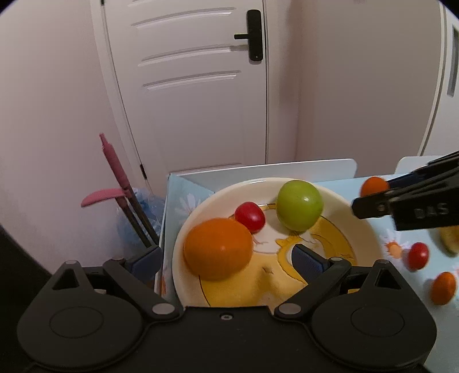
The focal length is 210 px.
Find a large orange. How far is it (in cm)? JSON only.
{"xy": [218, 248], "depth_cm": 16.5}
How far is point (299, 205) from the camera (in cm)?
19.9
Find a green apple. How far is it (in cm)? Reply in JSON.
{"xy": [299, 204], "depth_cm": 19.9}
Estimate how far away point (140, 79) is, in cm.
88.4
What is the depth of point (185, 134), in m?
1.124
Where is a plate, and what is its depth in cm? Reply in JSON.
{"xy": [364, 229], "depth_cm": 18.9}
